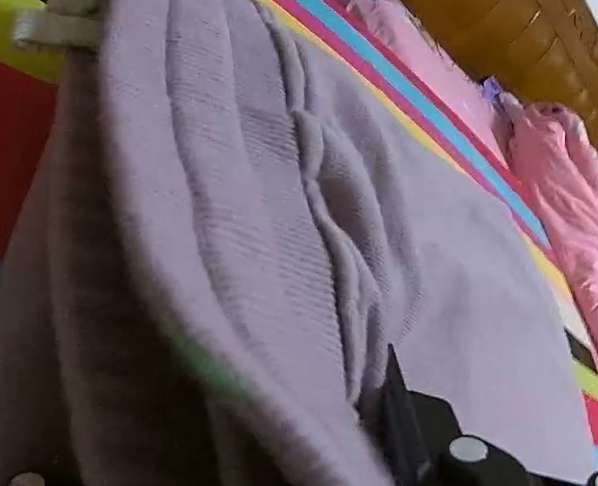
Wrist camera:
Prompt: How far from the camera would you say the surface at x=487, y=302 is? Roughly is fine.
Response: 8 inches.

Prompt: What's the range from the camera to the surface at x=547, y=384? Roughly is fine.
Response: 9 inches.

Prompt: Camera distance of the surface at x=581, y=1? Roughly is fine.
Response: 60 inches.

